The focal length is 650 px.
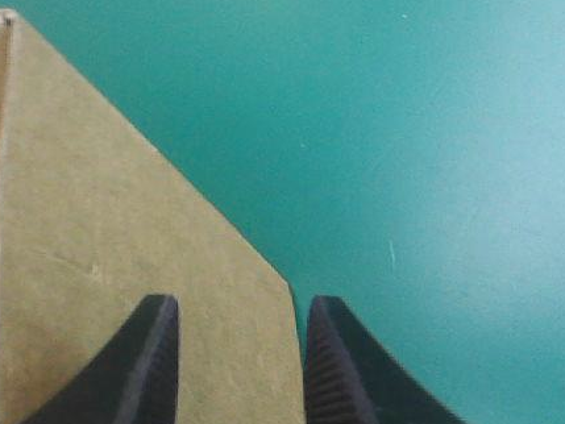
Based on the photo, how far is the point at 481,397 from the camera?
247 millimetres

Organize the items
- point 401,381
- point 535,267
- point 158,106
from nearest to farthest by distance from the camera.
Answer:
1. point 401,381
2. point 535,267
3. point 158,106

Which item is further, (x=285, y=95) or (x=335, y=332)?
(x=285, y=95)

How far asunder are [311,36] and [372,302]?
0.398 feet

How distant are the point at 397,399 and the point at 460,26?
21.5 cm

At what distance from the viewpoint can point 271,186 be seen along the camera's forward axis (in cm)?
29.1

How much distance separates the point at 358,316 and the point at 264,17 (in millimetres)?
144

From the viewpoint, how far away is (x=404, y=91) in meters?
0.274

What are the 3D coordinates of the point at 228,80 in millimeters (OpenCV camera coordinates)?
(-26, -63, 307)

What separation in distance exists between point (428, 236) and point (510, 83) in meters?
0.067

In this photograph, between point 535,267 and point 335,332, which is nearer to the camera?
point 335,332

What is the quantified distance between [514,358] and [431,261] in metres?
0.044

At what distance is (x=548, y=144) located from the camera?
9.87 inches

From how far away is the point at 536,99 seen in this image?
0.835 ft

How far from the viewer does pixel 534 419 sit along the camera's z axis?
0.788ft

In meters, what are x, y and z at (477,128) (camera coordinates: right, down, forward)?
(0.076, -0.033, 0.261)

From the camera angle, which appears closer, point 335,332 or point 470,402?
point 335,332

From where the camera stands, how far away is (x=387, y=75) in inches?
10.94

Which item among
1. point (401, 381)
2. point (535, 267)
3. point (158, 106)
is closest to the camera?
point (401, 381)

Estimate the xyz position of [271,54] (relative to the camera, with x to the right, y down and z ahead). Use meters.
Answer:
(-0.005, -0.074, 0.300)

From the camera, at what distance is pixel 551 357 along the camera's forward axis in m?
0.241

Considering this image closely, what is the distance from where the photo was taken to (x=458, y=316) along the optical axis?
25.4 cm

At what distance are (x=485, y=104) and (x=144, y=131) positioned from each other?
0.527 feet
